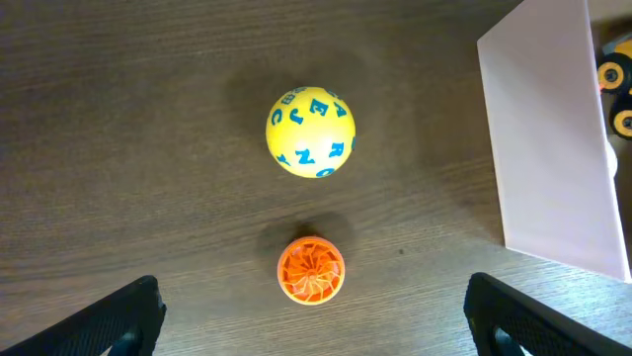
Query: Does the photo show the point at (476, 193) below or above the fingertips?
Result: above
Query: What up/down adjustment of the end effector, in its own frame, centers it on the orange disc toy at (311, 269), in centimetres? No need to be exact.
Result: down 9
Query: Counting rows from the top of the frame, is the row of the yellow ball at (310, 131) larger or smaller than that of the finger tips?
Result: smaller
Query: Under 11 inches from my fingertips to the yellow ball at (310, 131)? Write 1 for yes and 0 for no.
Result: 1
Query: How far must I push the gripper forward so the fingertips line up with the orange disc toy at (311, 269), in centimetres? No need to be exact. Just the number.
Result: 12
